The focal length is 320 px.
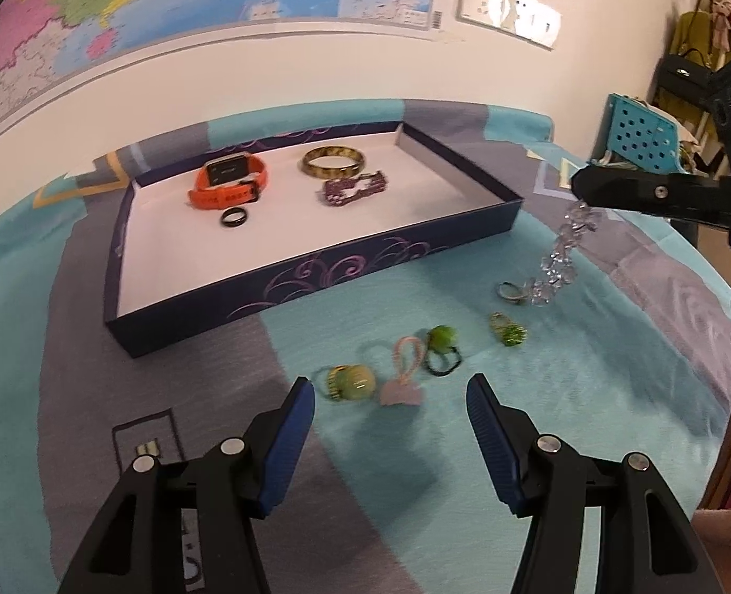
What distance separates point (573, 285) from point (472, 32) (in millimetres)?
415

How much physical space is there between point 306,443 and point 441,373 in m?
0.074

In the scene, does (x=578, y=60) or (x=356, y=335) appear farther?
(x=578, y=60)

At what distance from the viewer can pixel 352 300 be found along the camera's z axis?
186mm

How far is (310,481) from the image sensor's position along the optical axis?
0.117 m

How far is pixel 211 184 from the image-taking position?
0.263 meters

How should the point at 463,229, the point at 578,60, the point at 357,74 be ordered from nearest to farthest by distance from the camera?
the point at 463,229
the point at 357,74
the point at 578,60

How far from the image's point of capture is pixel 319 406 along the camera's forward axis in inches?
5.55

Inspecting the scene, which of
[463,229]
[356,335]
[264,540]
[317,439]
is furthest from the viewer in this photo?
[463,229]

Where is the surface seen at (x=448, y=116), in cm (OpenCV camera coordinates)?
(12.1, -27.2, 41.9)

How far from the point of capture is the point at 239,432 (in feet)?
0.422

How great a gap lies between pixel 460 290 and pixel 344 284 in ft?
0.236

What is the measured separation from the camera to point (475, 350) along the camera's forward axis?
16.7cm

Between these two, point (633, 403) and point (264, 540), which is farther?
point (633, 403)

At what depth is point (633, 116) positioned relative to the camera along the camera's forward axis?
1.707 ft

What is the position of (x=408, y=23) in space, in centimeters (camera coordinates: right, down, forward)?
(4.8, -35.9, 31.0)

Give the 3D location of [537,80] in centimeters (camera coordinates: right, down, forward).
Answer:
(31.9, -41.8, 45.1)

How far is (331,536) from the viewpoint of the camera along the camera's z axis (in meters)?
0.101

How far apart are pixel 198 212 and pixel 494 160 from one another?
0.334m

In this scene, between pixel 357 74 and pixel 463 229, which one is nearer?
pixel 463 229

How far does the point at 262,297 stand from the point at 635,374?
239mm

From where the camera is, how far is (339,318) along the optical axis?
0.581 ft

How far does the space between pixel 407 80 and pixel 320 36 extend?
0.467 feet
